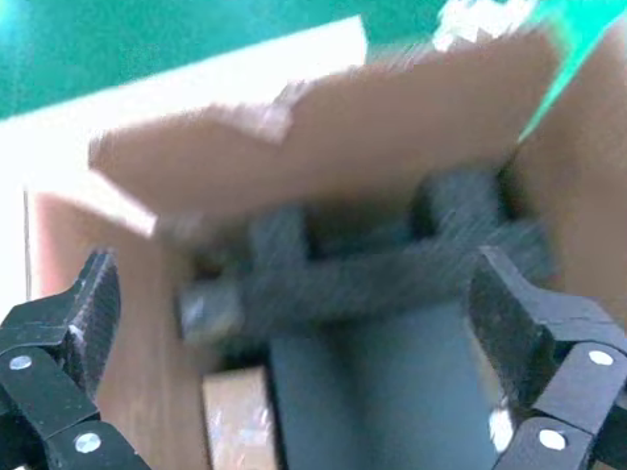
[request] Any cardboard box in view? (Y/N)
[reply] Y
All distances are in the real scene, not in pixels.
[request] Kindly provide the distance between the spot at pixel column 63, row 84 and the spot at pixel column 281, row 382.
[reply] approx. 314mm
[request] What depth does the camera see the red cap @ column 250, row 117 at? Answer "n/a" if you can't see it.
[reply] n/a
